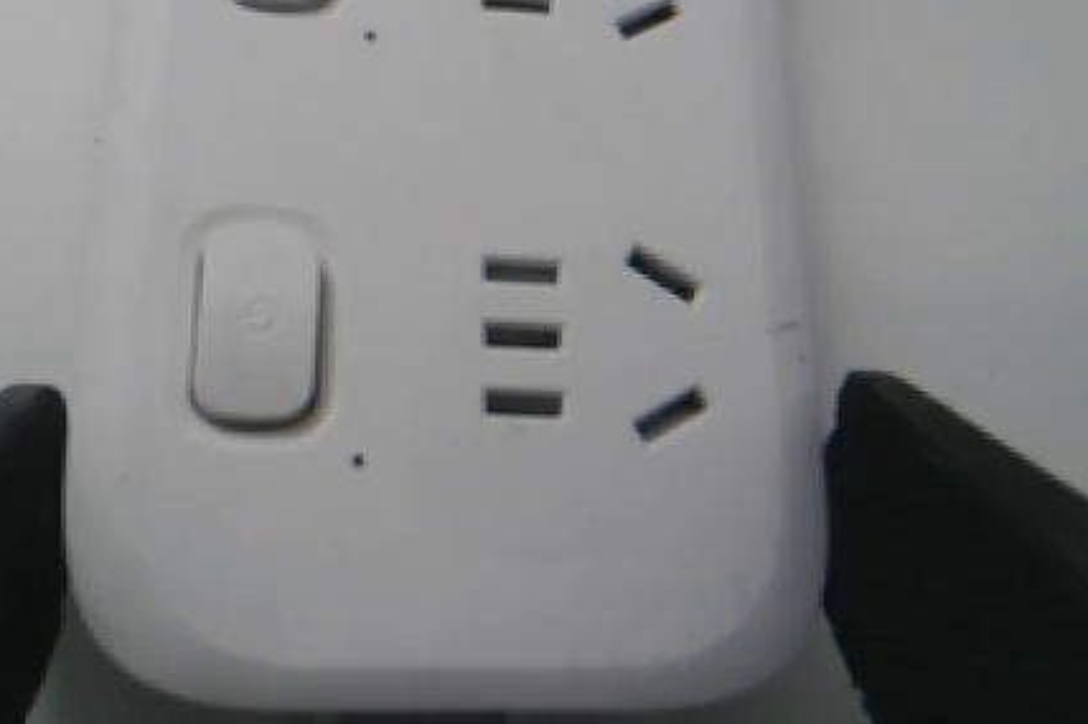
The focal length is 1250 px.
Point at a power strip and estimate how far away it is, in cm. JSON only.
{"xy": [443, 433], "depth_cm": 11.5}
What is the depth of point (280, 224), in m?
0.119
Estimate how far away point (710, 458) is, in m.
0.118
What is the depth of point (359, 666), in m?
0.107
